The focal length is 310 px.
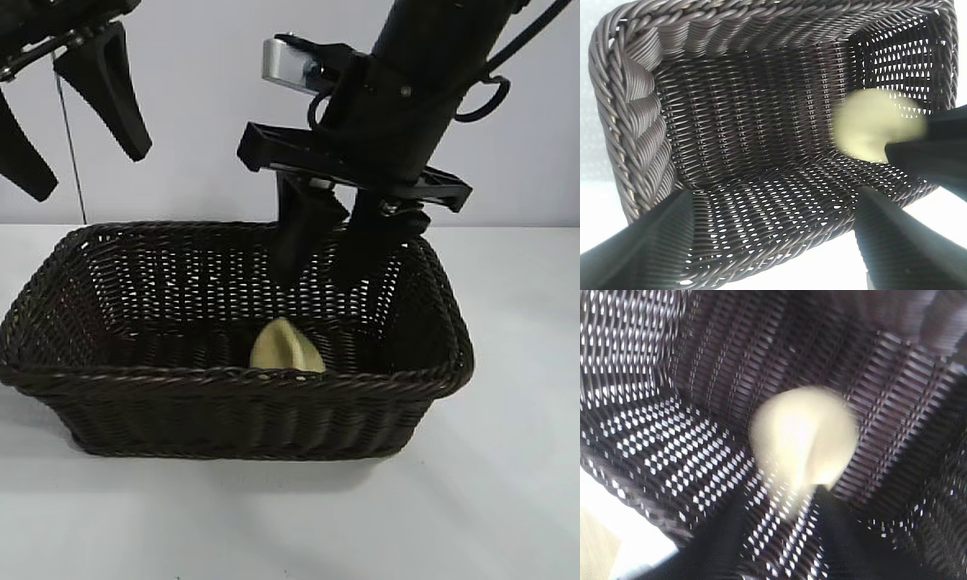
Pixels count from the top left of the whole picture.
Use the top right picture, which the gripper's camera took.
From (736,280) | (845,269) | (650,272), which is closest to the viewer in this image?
(650,272)

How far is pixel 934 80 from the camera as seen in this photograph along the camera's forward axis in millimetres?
290

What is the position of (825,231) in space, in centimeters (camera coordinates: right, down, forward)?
(3.9, 7.7, 25.5)

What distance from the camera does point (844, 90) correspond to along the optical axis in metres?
0.351

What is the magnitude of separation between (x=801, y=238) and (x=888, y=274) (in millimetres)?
164

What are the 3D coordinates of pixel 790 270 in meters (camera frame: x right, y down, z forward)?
(0.016, 0.160, 0.373)

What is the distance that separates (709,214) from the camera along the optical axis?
27.1 centimetres

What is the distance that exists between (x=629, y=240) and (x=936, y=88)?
0.951 ft

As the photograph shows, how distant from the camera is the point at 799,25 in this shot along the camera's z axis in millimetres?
239

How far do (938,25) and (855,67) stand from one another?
0.096 meters

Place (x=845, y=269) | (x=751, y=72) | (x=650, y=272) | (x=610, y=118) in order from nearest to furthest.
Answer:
(x=650, y=272)
(x=610, y=118)
(x=751, y=72)
(x=845, y=269)

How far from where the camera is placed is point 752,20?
0.204 metres

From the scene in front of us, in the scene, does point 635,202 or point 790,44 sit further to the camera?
point 790,44

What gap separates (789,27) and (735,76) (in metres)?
0.076

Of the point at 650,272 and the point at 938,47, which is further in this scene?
the point at 938,47

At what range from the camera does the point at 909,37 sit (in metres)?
0.297

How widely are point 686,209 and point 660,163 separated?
0.136 m

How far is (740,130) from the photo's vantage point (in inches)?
11.98

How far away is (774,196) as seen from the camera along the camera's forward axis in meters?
0.292

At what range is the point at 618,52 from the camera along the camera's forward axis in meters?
0.168

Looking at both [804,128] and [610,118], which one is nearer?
[610,118]

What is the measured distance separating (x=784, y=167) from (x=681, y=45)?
16.0 centimetres

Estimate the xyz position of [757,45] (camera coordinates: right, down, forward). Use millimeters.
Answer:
(-18, -82, 280)
